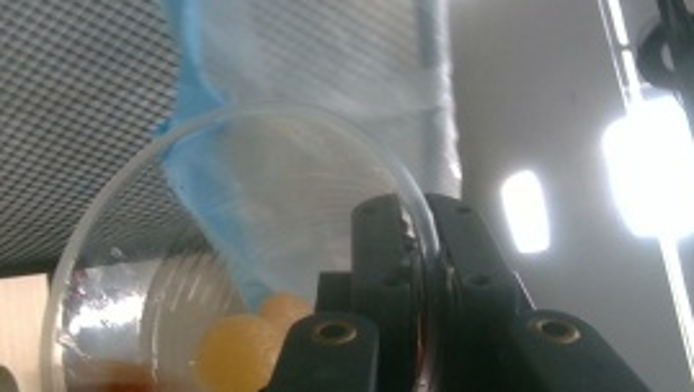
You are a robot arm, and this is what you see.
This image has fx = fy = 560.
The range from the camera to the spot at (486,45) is 7.4ft.
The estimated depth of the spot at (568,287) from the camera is 6.7ft.
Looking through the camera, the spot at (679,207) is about 4.9ft away.
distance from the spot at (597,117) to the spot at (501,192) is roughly 2.0ft
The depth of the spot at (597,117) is 5.9ft.
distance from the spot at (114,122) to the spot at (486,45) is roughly 7.4ft
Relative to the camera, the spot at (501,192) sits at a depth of 7.7ft.
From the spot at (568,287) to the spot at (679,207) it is 2.1ft.
